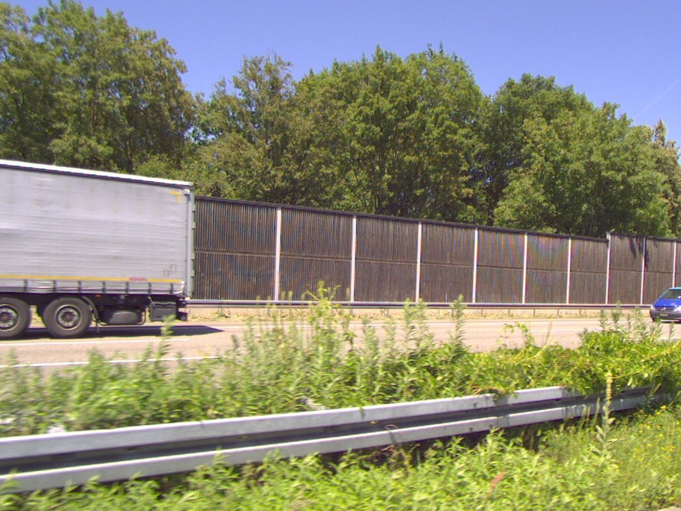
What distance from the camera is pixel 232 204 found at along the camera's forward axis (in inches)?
627

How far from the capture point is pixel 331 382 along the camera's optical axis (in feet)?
13.8

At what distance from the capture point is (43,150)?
4198 centimetres

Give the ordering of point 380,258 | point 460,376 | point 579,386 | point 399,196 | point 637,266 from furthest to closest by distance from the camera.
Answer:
1. point 637,266
2. point 399,196
3. point 380,258
4. point 579,386
5. point 460,376

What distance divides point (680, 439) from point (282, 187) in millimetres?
23952

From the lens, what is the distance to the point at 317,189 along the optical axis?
1132 inches

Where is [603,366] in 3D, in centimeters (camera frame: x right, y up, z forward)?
(243, -99, 506)

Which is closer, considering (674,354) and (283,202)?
(674,354)

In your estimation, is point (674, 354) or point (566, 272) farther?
point (566, 272)

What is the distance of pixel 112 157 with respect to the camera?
47469 mm

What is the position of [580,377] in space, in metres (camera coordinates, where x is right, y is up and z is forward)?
(2.21, -1.07, 5.05)

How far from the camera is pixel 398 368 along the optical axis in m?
4.55

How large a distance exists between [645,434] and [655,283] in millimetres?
41252

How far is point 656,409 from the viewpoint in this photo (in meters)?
5.55

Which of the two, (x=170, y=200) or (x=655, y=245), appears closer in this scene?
(x=170, y=200)

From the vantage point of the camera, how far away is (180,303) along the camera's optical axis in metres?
16.2

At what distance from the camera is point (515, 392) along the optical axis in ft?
15.3

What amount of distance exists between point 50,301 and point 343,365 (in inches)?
468

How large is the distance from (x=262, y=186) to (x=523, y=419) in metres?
22.4

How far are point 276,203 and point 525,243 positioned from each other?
53.4 ft

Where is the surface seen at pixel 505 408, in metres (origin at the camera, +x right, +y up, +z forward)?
(1.41, -1.25, 4.68)

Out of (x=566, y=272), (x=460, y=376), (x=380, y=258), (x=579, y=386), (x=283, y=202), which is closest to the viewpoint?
(x=460, y=376)

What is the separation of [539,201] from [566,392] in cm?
3307
